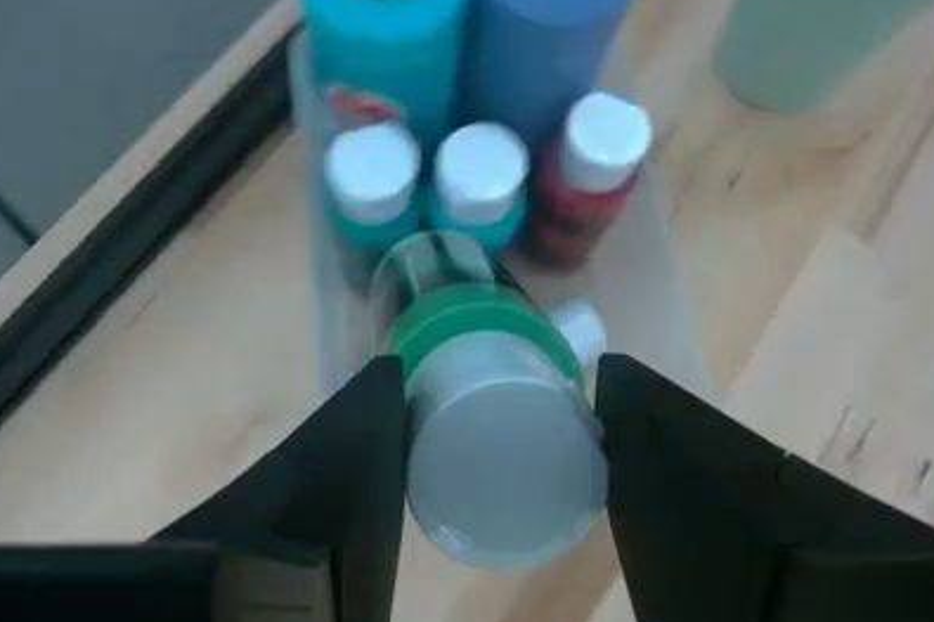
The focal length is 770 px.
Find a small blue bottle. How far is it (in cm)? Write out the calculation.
Location: (476, 199)
Edges: (434, 175), (523, 197)
Size in pixels = sqrt((523 - 434)**2 + (197 - 175)**2) = 92 px
Real size ~ 2.9 cm
Distance = focal length * real size / size in pixels = 770 * 2.9 / 92 = 24.3 cm
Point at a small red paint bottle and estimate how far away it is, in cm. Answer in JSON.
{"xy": [592, 162], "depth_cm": 24.0}
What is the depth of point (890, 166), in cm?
35.6
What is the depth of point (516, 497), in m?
0.096
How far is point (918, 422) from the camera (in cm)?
31.5
